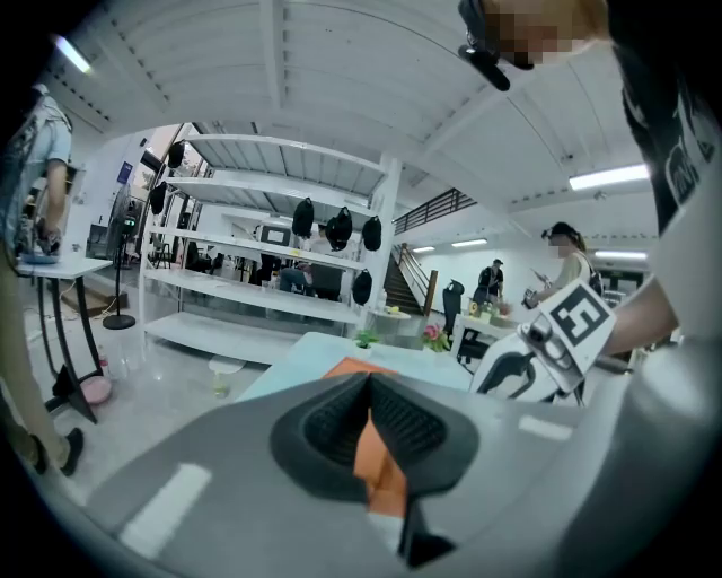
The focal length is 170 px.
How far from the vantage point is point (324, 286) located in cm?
191.6

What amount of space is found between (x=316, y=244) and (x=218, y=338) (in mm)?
1328

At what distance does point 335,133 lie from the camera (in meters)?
1.594

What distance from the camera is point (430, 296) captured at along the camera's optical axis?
4.199 metres

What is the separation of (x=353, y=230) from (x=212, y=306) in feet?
6.021

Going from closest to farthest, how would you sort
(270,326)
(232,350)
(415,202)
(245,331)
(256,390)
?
1. (256,390)
2. (232,350)
3. (245,331)
4. (270,326)
5. (415,202)

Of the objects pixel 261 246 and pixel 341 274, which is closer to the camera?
pixel 261 246

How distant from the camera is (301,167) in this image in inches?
53.51

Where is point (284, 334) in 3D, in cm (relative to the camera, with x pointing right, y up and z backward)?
(-86.7, -51.8, -171.7)

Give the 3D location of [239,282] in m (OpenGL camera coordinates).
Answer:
(-1.252, 0.045, -1.485)

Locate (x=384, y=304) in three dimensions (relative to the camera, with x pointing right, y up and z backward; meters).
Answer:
(0.164, -0.143, -1.412)

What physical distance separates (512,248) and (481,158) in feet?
8.912

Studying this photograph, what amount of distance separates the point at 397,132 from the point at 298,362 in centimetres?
259.8

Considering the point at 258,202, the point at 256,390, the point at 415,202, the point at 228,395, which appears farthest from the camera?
the point at 415,202

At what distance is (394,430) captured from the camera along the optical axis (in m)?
0.075

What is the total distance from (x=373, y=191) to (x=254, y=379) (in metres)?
2.034

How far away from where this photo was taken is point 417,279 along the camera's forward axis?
16.101 ft

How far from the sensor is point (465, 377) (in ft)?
1.619

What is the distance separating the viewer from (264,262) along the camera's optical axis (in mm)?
2311

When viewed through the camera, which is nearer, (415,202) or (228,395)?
(228,395)

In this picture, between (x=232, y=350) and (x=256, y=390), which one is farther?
(x=232, y=350)

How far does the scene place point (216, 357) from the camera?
1127mm

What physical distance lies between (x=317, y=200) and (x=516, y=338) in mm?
1286
